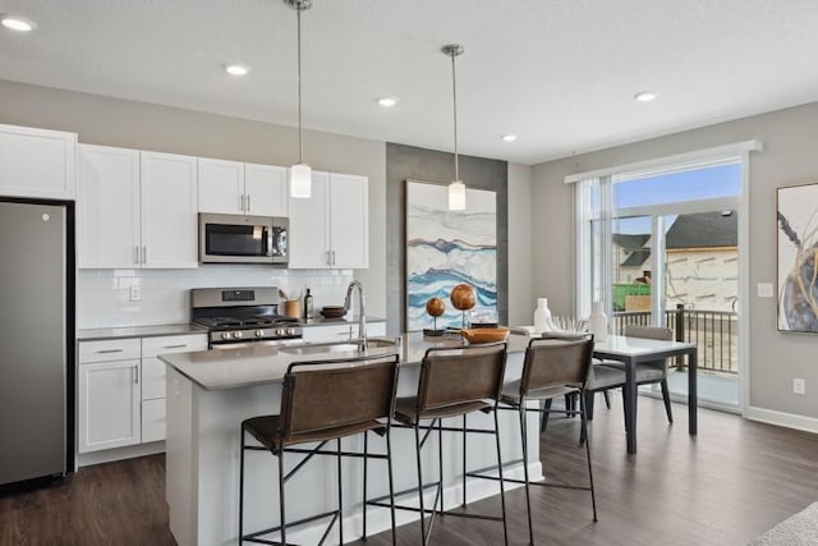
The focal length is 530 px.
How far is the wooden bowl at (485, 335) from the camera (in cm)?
291.6
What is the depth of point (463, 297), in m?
3.027
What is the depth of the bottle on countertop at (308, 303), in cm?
493.8
